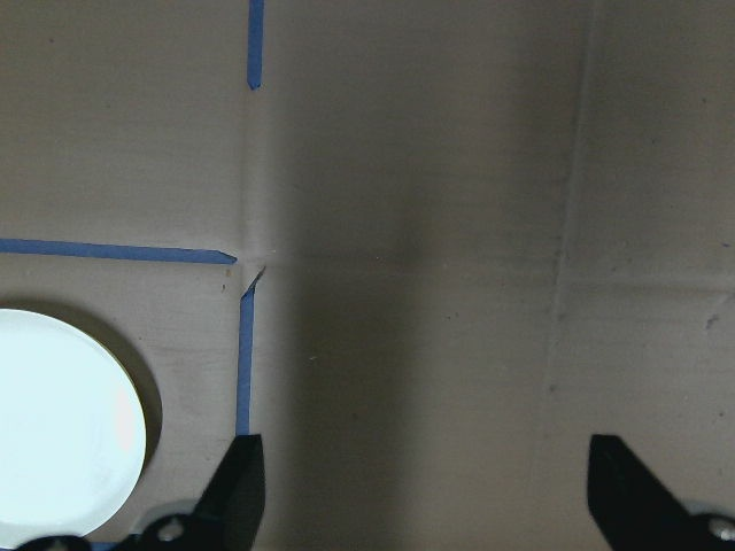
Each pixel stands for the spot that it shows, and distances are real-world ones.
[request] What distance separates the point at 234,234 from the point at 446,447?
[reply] 23.1 centimetres
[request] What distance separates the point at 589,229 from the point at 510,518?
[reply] 24.1 centimetres
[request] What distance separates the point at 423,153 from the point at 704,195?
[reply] 21.4 centimetres
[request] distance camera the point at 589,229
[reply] 39.7 centimetres
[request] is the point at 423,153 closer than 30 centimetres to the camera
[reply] No
